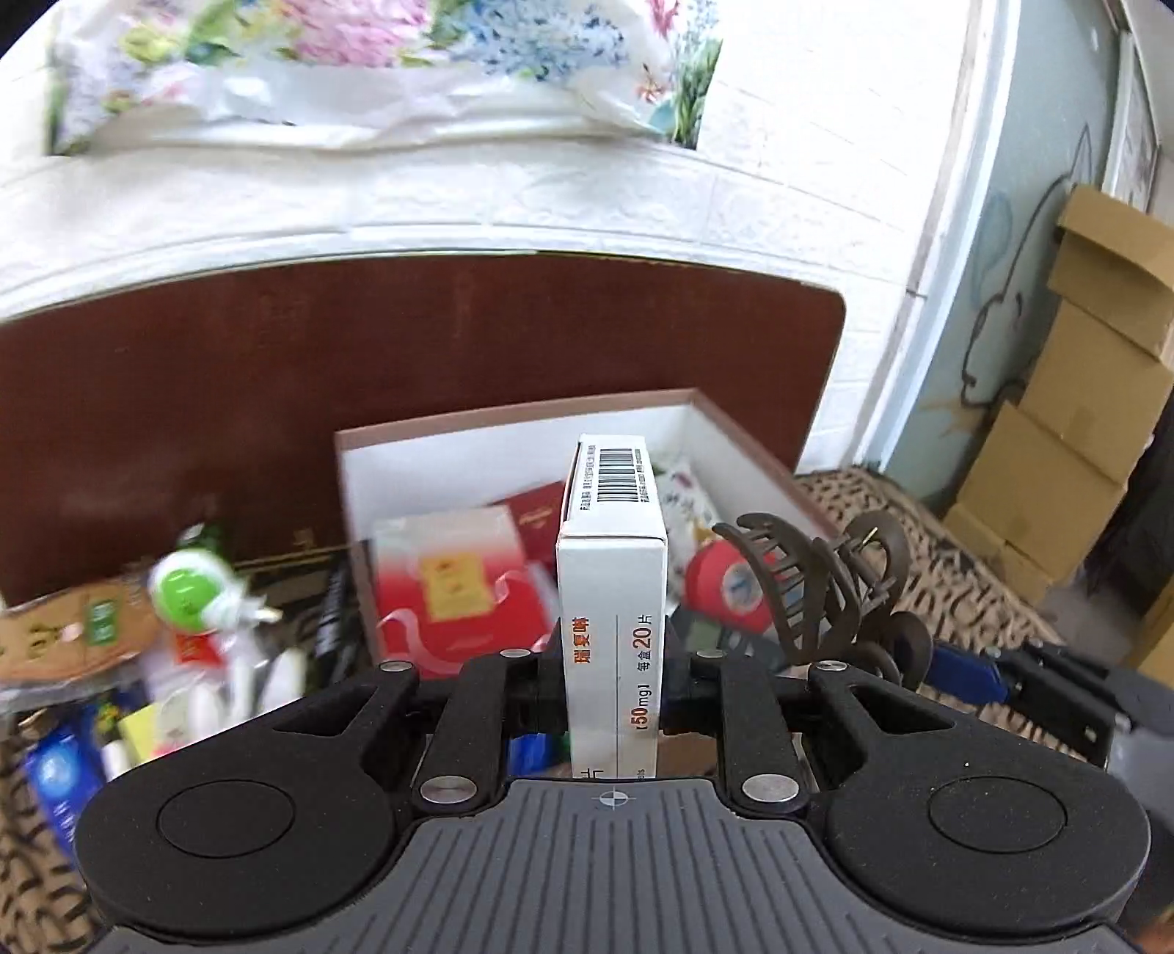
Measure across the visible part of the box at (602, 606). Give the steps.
True span ~ 1.6 cm
Edges: (560, 606), (664, 606)
Span in pixels = 664 - 560 = 104 px
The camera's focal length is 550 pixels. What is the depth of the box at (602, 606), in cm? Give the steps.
Distance = focal length * true span / span in pixels = 550 * 1.6 / 104 = 8.5 cm
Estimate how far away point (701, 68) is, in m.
0.306
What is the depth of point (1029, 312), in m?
0.906
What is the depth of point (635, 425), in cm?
47.0
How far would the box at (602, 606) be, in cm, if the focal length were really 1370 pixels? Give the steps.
Distance = focal length * true span / span in pixels = 1370 * 1.6 / 104 = 21.1 cm
